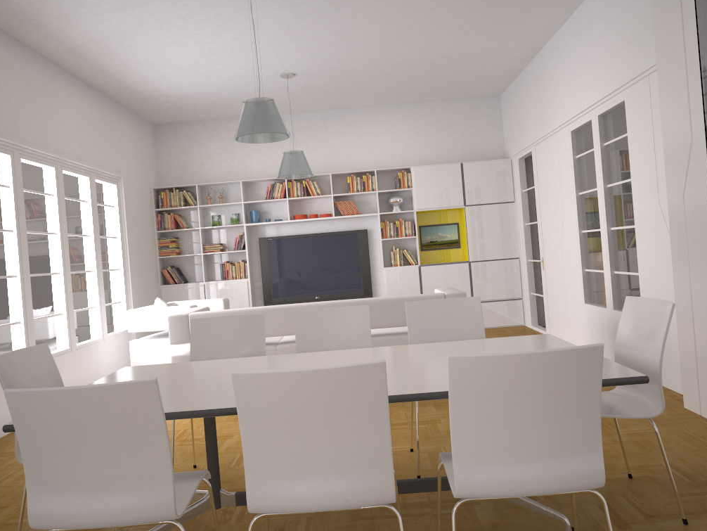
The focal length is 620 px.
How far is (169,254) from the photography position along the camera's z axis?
9347mm

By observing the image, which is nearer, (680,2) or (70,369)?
(680,2)

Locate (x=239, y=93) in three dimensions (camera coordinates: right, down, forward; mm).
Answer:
(-1514, -2283, 8211)

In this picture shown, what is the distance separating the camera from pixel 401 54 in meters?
7.13

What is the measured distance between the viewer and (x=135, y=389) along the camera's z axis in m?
1.90

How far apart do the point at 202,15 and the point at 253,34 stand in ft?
2.20

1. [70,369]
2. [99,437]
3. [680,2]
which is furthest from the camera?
[70,369]

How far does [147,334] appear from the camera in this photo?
28.4ft

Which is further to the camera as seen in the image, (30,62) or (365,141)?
(365,141)

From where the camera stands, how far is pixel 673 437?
3.79 meters

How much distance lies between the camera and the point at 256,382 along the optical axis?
6.20 ft

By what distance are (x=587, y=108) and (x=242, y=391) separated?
5237mm

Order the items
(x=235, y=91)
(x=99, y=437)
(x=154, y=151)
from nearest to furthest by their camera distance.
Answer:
(x=99, y=437) → (x=235, y=91) → (x=154, y=151)

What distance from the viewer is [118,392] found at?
1.89 m

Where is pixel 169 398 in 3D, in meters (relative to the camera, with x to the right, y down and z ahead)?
(-0.76, 0.55, 2.58)

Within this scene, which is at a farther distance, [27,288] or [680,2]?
[27,288]

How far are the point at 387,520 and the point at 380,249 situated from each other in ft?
21.3

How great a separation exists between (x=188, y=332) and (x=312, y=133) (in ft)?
16.3

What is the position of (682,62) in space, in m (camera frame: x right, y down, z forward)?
(2.12, -1.31, 4.00)

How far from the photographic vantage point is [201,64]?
272 inches

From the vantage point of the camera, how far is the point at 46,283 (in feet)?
19.9

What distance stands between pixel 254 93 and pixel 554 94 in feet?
12.6

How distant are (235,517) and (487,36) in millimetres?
5609
